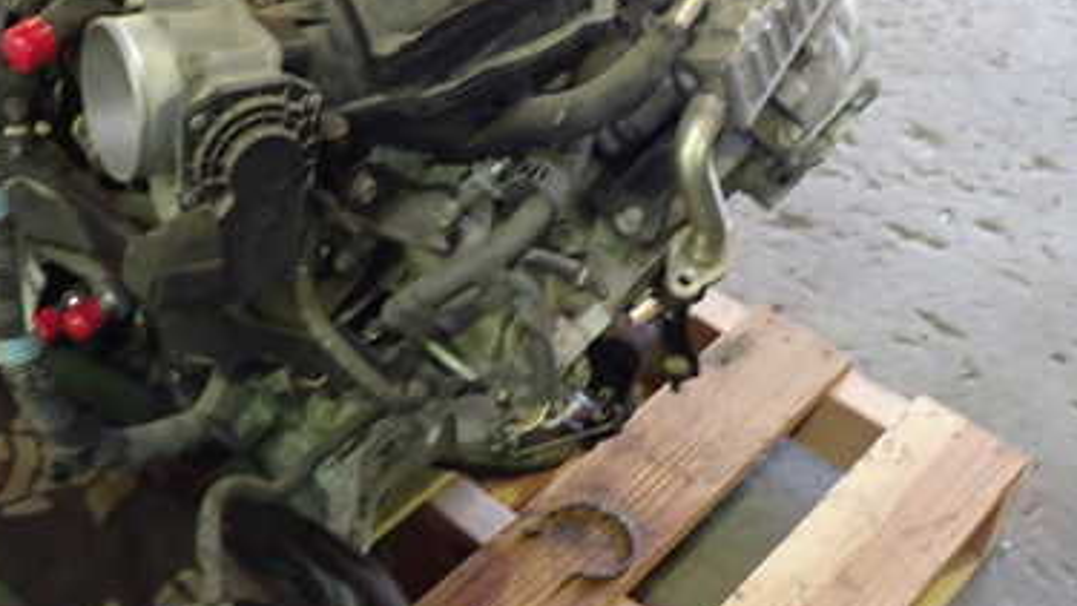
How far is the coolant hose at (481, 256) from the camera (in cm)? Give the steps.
Edge pixels: (396, 334), (578, 154)
Real size ≈ 15.6 cm
Size in the image = √((578 − 396)² + (334 − 154)²) = 256 px
Focal length ≈ 1490 px
Distance = focal length × real size ÷ size in the image = 1490 × 15.6 ÷ 256 = 90.8 cm
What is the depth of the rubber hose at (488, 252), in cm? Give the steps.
Edge pixels: (386, 328), (574, 182)
Real size ≈ 14.5 cm
Size in the image = √((574 − 386)² + (328 − 182)²) = 238 px
Distance = focal length × real size ÷ size in the image = 1490 × 14.5 ÷ 238 = 90.8 cm
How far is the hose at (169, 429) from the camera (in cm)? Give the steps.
Edge pixels: (91, 466), (235, 390)
Real size ≈ 9.6 cm
Size in the image = √((235 − 91)² + (466 − 390)²) = 163 px
Distance = focal length × real size ÷ size in the image = 1490 × 9.6 ÷ 163 = 87.8 cm
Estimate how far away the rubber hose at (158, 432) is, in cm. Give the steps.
Edge pixels: (95, 467), (235, 391)
Real size ≈ 9.5 cm
Size in the image = √((235 − 95)² + (467 − 391)²) = 159 px
Distance = focal length × real size ÷ size in the image = 1490 × 9.5 ÷ 159 = 89.0 cm
